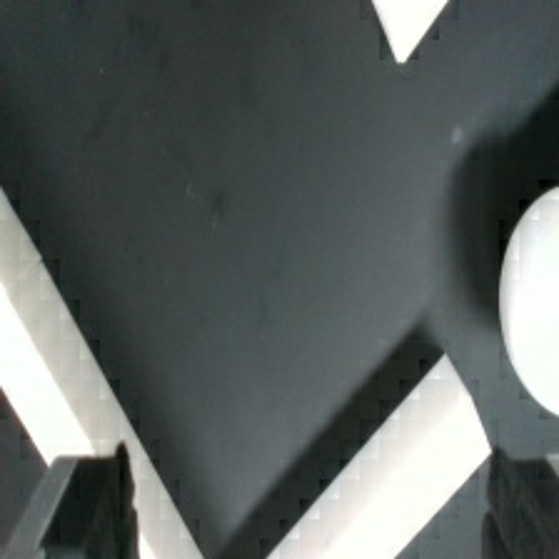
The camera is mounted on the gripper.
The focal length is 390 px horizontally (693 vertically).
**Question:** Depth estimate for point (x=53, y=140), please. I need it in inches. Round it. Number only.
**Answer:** 8

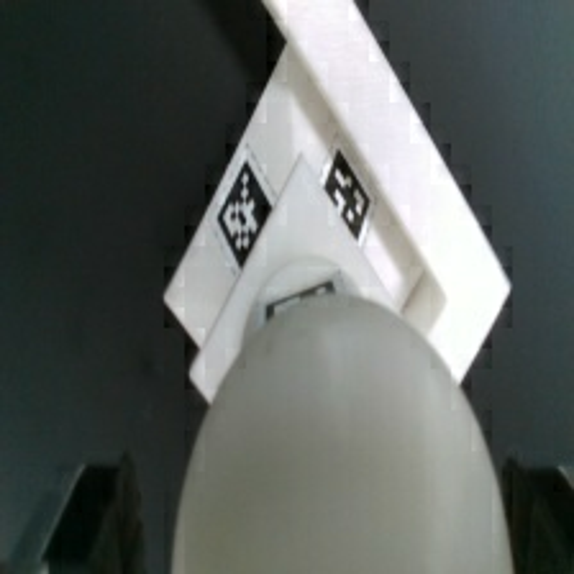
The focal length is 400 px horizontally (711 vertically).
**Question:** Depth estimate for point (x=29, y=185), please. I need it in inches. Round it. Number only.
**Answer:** 7

